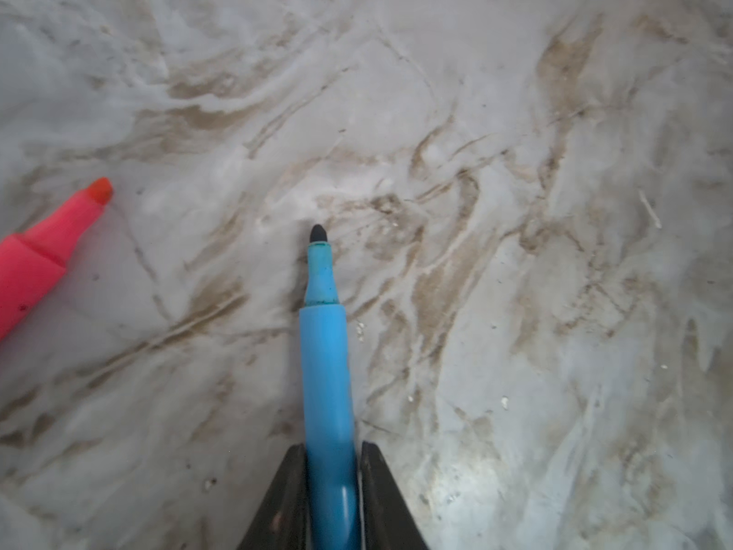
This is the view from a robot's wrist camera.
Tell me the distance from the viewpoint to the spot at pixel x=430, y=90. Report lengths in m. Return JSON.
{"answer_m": 0.135}

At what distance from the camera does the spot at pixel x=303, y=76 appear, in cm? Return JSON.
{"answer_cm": 12.0}

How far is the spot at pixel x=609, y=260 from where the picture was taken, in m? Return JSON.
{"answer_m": 0.143}

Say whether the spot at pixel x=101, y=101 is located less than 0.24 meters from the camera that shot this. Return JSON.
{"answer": true}

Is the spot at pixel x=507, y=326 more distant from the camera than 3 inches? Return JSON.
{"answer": true}

